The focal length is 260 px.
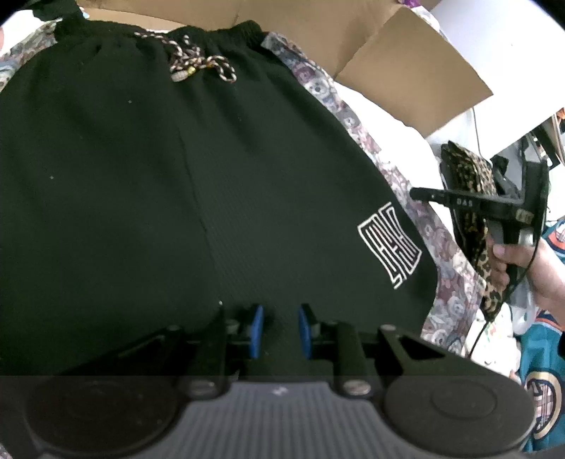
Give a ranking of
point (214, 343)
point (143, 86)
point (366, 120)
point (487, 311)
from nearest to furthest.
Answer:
point (214, 343) → point (143, 86) → point (487, 311) → point (366, 120)

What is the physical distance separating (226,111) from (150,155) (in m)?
0.093

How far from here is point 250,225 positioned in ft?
0.618

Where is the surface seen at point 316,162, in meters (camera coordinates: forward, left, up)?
(0.254, -0.033, 0.089)

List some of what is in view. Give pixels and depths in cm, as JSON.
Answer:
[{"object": "black shorts", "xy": [177, 184], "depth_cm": 16.8}, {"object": "cardboard box", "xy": [388, 53], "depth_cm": 34.4}, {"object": "white logo", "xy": [390, 249], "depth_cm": 25.1}, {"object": "leopard-print garment", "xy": [473, 167], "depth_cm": 36.8}, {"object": "bear-print cloth", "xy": [406, 198], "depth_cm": 30.4}]

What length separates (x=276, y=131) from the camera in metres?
0.241

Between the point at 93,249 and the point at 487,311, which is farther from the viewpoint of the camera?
the point at 487,311

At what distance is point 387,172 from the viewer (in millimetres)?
306

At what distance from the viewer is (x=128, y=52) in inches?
6.87

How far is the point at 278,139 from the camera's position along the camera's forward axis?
237mm

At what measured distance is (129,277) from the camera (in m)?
0.135

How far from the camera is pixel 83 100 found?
0.145m

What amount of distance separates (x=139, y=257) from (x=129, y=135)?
9.7 cm

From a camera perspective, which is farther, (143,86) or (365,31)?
(365,31)

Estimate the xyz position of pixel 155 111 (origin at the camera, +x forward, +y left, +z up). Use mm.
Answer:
(172, 103, 112)

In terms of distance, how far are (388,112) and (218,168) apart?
1.450ft

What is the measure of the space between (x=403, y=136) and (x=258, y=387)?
1.602 feet

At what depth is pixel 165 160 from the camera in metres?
0.168
